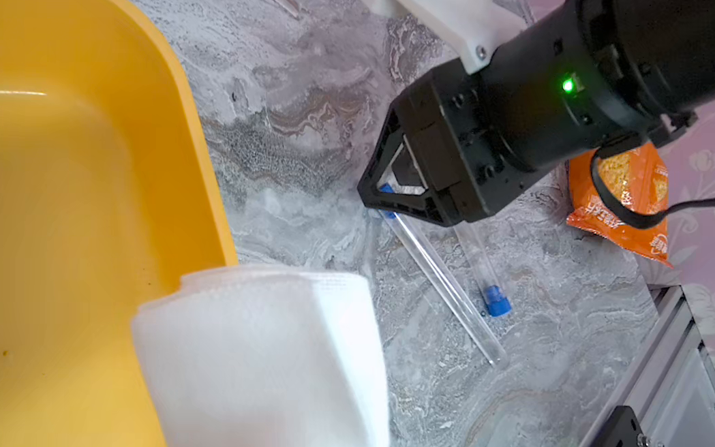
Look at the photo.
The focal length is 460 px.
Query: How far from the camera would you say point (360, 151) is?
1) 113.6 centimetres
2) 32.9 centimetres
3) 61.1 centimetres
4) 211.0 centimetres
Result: 2)
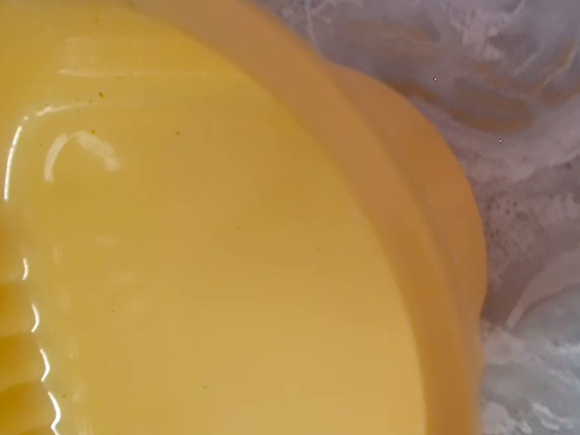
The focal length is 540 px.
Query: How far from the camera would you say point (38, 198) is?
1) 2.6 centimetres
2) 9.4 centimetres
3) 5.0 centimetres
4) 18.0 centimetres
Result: 4)
